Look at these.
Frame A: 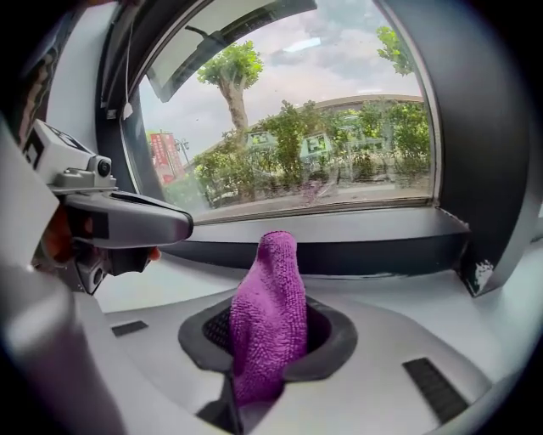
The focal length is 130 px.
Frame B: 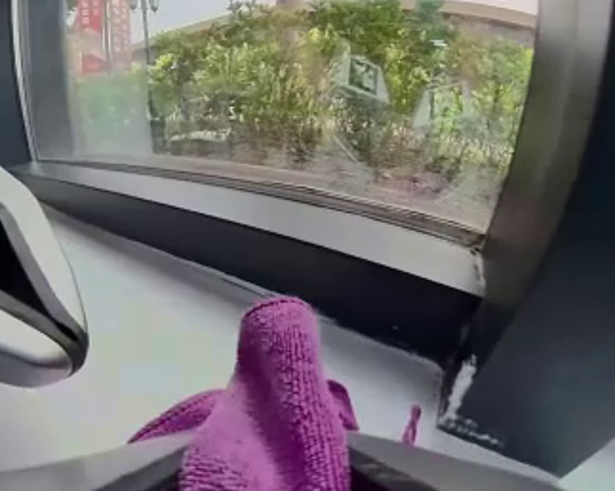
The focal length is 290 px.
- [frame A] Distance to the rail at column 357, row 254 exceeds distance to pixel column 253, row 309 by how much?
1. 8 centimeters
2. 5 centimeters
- 2
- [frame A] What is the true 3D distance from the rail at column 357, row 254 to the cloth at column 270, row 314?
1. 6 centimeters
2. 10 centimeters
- 2
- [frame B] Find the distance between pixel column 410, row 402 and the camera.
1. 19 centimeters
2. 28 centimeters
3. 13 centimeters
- 3
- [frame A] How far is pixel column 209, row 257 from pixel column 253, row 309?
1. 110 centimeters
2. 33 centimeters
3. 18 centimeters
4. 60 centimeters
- 3
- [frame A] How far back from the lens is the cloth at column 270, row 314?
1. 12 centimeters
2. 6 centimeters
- 2
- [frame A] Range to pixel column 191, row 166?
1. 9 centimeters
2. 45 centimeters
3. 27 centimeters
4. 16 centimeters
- 3
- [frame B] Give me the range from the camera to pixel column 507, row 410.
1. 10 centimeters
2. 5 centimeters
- 1
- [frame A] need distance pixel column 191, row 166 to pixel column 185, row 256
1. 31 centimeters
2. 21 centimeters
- 2
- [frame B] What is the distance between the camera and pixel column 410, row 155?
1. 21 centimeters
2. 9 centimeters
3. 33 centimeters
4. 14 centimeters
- 1
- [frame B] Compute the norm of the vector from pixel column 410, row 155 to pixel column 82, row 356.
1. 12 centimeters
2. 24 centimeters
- 2
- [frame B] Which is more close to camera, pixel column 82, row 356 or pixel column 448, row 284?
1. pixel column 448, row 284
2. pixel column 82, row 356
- 2
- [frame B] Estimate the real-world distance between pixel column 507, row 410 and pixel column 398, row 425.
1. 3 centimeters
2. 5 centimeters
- 2
